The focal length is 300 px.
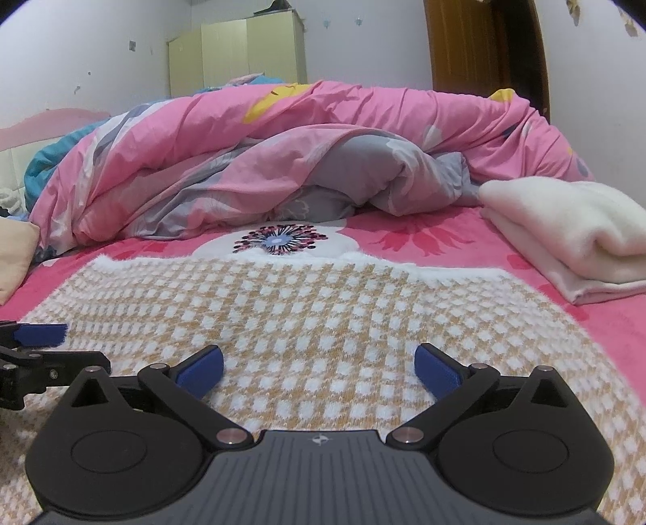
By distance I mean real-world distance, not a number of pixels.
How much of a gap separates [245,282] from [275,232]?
0.287 m

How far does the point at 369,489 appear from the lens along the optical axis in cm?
4.3

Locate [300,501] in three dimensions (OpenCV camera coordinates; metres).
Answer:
(-0.003, 0.037, 0.040)

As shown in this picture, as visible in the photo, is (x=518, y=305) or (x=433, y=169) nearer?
(x=518, y=305)

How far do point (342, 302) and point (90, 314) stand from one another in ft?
0.589

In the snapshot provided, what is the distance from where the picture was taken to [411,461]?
0.159ft

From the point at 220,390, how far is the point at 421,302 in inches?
4.80

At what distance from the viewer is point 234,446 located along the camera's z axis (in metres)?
0.054

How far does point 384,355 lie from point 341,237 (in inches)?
11.75

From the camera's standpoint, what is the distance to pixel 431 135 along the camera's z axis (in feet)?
1.628

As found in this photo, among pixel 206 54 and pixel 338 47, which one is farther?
pixel 338 47

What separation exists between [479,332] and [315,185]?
0.383 metres

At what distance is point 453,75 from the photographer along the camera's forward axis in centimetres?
169.7

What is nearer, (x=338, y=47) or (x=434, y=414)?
(x=434, y=414)

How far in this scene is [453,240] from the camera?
392 millimetres

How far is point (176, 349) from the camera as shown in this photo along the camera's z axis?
145 mm

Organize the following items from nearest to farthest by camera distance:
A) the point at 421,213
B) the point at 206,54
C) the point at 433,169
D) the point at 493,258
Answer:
the point at 493,258 < the point at 433,169 < the point at 421,213 < the point at 206,54

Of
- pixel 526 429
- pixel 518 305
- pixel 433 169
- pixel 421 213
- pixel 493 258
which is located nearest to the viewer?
pixel 526 429

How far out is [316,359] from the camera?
143mm

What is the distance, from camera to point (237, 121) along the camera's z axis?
46.5 cm

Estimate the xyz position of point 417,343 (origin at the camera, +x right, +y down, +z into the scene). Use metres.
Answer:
(0.049, 0.034, 0.146)

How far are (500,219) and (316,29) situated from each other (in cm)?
251.7

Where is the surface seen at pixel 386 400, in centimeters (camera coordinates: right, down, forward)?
(2.8, 5.3, 11.9)
